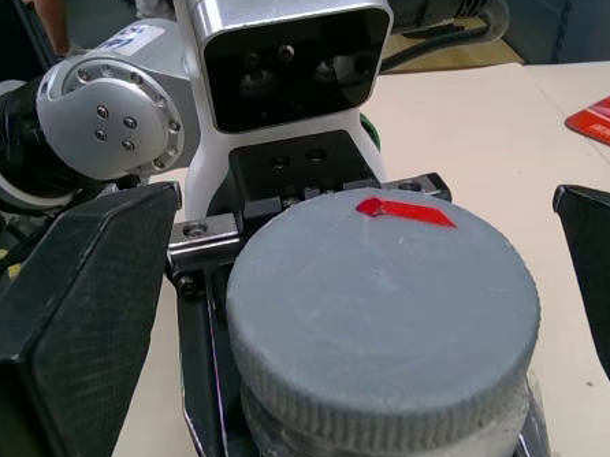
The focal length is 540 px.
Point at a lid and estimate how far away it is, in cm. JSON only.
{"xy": [385, 329], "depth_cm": 7.3}
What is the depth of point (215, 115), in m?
0.133
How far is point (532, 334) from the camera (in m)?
0.074
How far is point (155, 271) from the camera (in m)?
0.085
